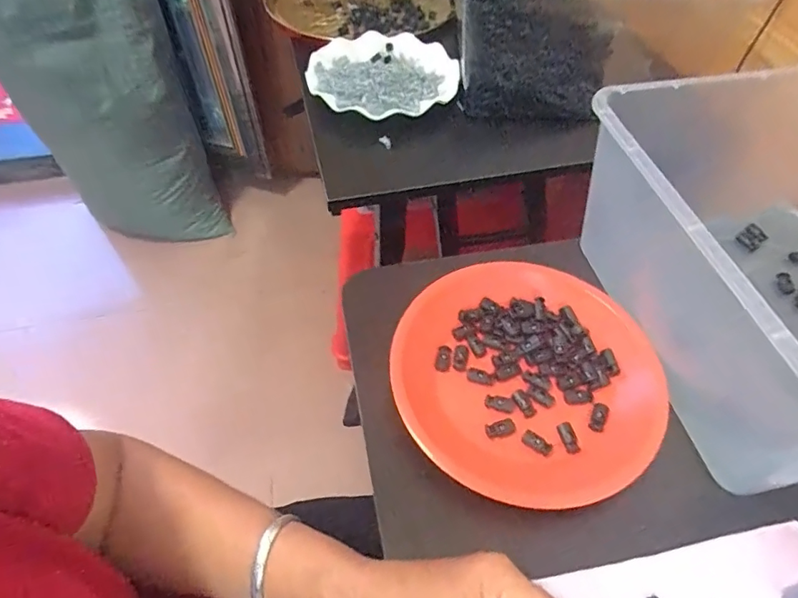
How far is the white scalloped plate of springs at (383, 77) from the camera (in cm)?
61.9
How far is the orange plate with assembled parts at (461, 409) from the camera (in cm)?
37.2
